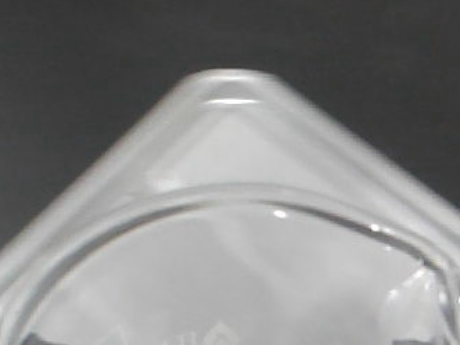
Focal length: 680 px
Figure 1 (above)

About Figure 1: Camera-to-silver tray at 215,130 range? 237 millimetres
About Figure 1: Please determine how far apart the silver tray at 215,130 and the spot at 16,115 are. 69 millimetres
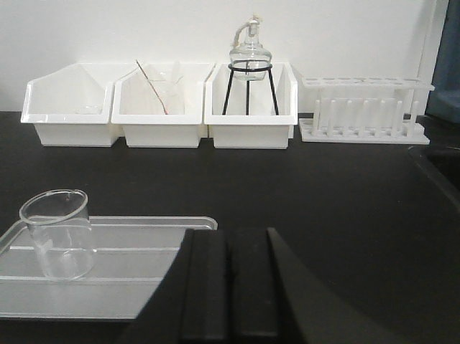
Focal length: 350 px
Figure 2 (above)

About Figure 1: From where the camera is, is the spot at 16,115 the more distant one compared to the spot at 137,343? yes
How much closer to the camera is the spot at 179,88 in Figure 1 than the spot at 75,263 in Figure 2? 109 millimetres
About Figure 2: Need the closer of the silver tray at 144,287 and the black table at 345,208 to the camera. the silver tray
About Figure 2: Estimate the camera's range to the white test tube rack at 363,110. 652 millimetres
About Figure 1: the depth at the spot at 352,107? 244 millimetres
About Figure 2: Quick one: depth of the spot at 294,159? 589 millimetres
